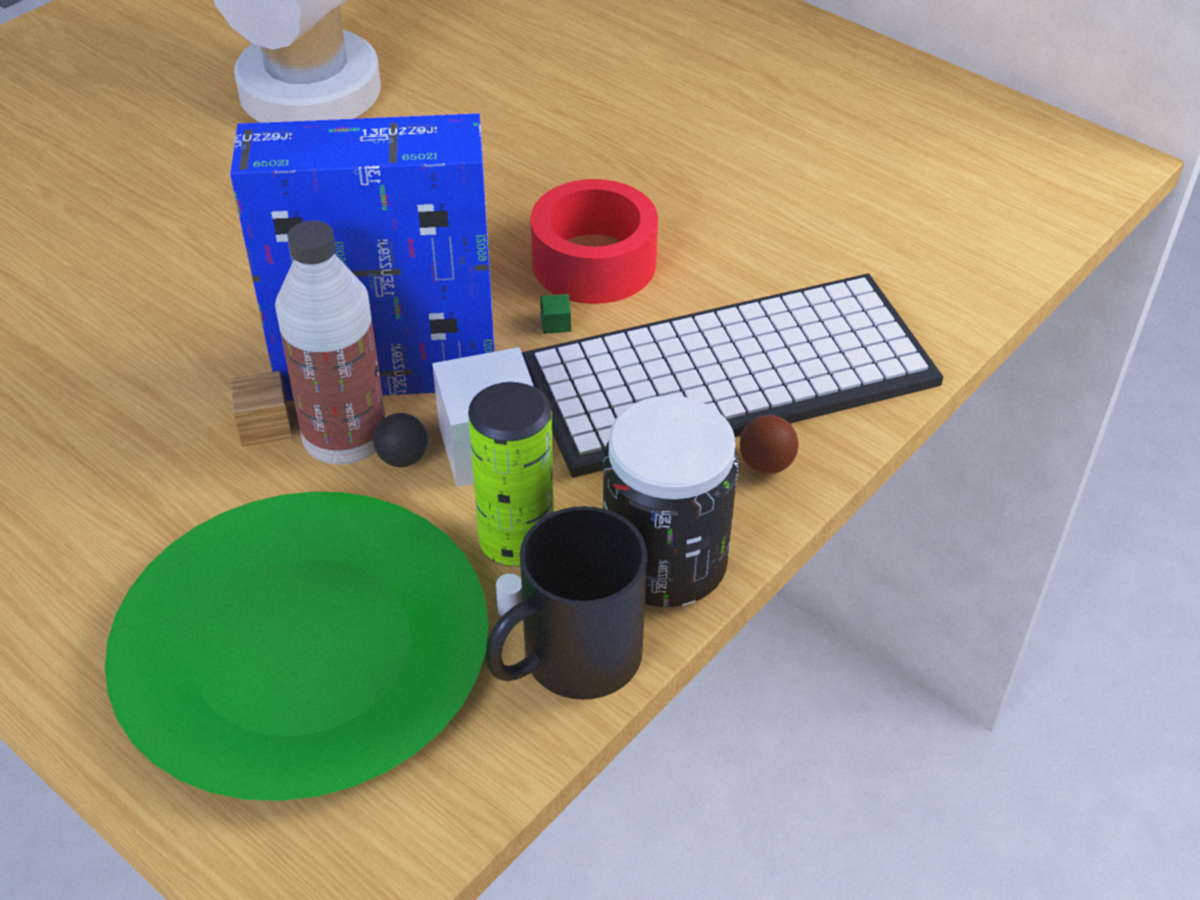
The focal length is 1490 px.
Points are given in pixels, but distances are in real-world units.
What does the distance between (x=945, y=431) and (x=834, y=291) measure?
61.3cm

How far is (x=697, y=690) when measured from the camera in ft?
6.844

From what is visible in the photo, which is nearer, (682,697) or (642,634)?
(642,634)

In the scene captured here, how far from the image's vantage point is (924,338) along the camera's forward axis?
1.193 meters

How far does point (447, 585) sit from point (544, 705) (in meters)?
0.111

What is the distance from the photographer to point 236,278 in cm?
123.9

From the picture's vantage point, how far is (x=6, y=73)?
1.446 meters

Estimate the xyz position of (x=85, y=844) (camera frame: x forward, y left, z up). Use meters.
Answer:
(1.919, 0.663, -0.508)

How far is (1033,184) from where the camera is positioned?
133.3 centimetres

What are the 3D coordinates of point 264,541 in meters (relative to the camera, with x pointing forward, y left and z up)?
(1.032, 0.232, -0.063)

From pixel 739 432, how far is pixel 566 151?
1.269ft

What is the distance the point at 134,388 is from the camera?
1.149m

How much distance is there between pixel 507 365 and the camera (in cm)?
107.5

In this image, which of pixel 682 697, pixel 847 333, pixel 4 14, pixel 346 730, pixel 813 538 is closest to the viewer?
pixel 346 730

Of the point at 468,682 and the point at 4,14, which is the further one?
the point at 4,14

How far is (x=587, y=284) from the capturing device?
1.204 m

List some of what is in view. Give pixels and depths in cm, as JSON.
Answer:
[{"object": "ball", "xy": [400, 440], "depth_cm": 106.5}]

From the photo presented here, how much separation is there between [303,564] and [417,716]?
0.157 meters
